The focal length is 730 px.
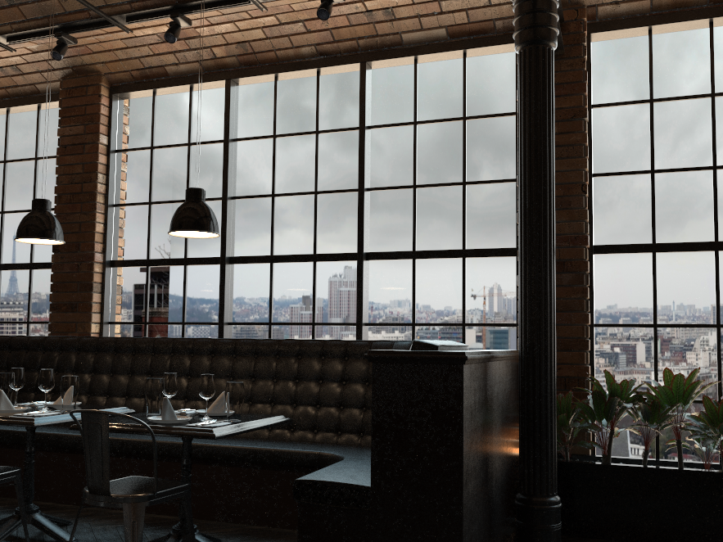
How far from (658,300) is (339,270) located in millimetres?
2373

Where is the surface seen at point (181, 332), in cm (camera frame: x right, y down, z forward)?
(-156, 54, 626)

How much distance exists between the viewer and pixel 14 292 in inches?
273

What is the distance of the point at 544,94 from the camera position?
411cm

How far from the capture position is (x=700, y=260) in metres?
4.96

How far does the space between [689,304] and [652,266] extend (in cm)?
35

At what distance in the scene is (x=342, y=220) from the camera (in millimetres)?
5863

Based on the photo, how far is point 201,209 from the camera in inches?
158

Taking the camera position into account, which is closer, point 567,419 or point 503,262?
point 567,419

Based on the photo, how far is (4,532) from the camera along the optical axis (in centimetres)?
410

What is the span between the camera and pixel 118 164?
666cm

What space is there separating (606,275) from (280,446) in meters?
2.55

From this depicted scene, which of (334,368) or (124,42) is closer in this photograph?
(334,368)

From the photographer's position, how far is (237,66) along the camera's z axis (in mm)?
6236

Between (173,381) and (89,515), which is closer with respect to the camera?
(173,381)

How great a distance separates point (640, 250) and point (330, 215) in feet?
7.75

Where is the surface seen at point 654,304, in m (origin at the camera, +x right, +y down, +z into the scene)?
(2.01, 0.23, 5.02)

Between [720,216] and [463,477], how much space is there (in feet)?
9.64

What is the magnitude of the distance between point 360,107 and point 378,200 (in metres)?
0.76

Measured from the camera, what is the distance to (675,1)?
5.06 meters

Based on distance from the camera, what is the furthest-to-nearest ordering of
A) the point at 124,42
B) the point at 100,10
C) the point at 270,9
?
the point at 124,42, the point at 270,9, the point at 100,10

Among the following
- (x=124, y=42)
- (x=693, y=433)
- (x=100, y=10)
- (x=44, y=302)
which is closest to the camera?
(x=693, y=433)

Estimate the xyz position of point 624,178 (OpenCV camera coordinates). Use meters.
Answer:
(1.86, -0.65, 5.17)
